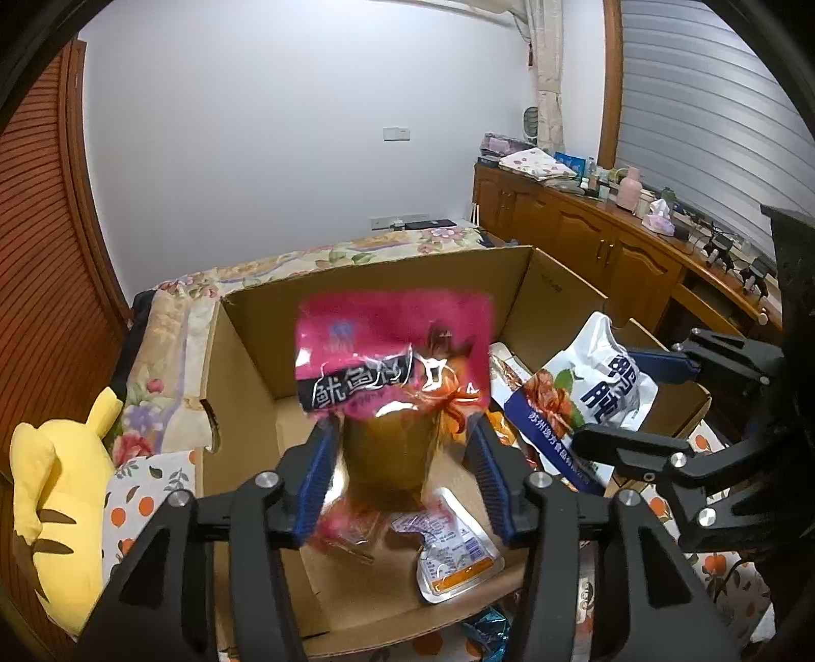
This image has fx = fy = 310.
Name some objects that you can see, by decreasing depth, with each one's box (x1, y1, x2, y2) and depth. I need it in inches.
wooden cabinet: [474, 171, 506, 240], 74.5 in
wooden cabinet: [504, 189, 558, 251], 63.3 in
folded white cloth: [499, 148, 576, 181], 58.6 in
wooden cabinet: [541, 202, 616, 291], 51.7 in
pink bottle: [616, 167, 642, 213], 44.5 in
wooden cabinet: [599, 231, 681, 330], 41.6 in
cardboard box: [198, 246, 709, 657], 12.1 in

